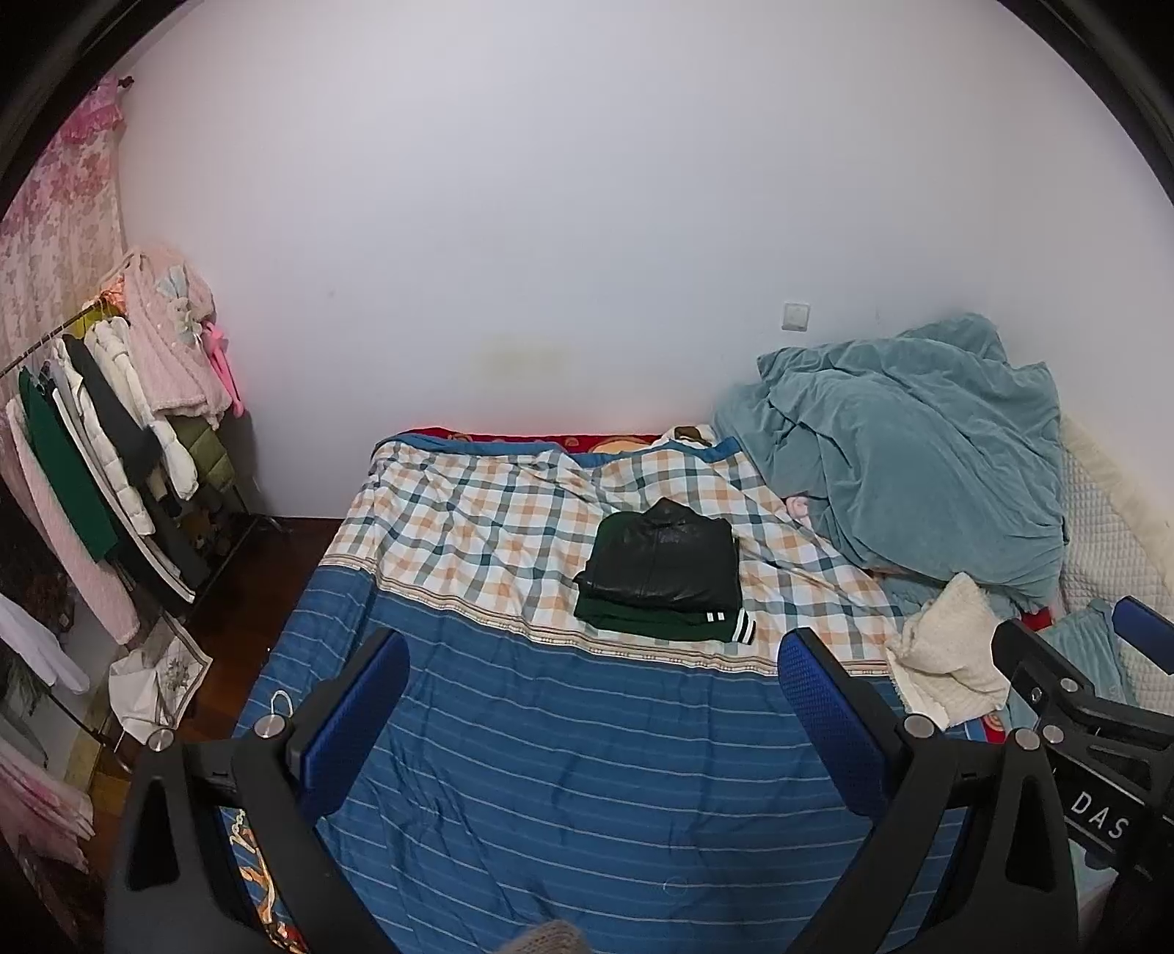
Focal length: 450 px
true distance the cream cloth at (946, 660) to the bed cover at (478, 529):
103 cm
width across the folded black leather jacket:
29 cm
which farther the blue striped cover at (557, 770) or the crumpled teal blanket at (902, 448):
The crumpled teal blanket
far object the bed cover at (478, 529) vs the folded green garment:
The bed cover
